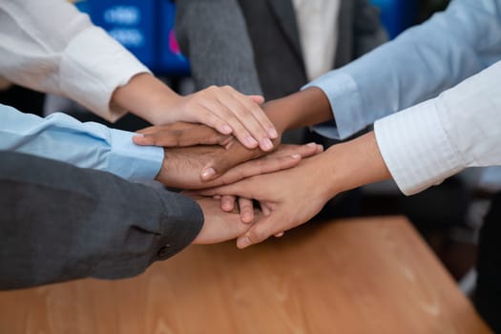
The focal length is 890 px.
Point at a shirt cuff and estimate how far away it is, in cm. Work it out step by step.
Pixel: (417, 148)
Endpoints: (397, 113), (436, 183)
Size in pixels = √((436 - 397)² + (183 - 113)²) = 80 px
True size ≈ 10.0 cm
Distance = focal length × true size / size in pixels = 890 × 10.0 / 80 = 111.2 cm
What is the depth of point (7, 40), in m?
1.284
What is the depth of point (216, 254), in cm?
131.2
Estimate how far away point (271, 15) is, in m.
1.492
